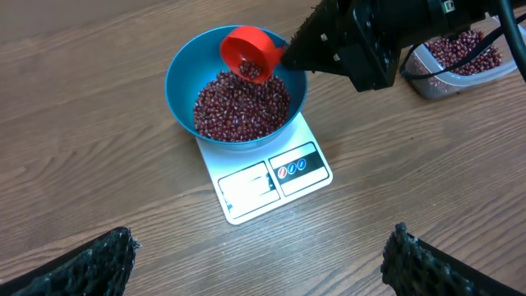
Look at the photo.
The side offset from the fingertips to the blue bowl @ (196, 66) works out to 3.6 inches to the left.
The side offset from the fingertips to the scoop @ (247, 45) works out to 0.7 inches to the left.
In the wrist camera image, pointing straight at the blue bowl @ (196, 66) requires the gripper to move up.
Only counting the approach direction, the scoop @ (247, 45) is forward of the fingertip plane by 8.9 inches.
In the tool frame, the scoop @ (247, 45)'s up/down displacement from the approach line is 1.8 inches up.
